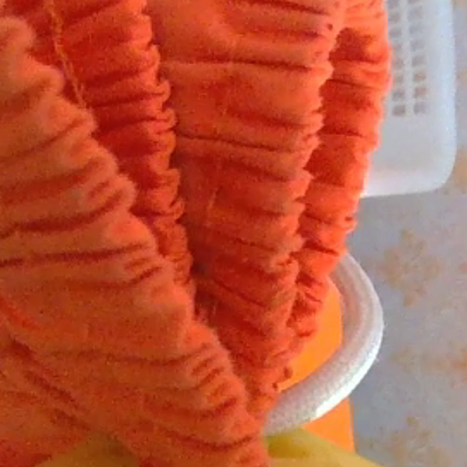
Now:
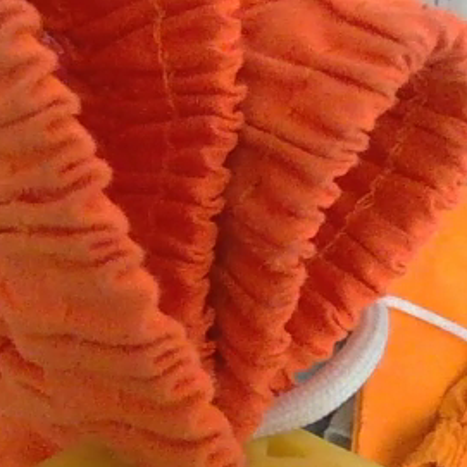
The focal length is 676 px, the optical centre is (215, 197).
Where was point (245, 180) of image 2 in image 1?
moved
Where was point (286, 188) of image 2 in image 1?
moved
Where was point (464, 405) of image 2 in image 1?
out of view
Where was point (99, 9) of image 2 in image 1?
moved
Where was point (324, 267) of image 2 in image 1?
moved
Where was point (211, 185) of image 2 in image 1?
moved
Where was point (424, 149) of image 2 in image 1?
moved
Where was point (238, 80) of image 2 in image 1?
moved
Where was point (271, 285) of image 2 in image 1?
moved
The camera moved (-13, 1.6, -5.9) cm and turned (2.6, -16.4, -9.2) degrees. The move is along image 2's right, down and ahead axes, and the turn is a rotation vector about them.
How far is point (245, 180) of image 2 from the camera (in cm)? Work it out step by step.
In image 1: it moved, so can't triangulate
Depth by eye ≈ 7.2 cm
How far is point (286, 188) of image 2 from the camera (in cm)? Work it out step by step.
In image 1: it moved, so can't triangulate
Depth by eye ≈ 6.8 cm
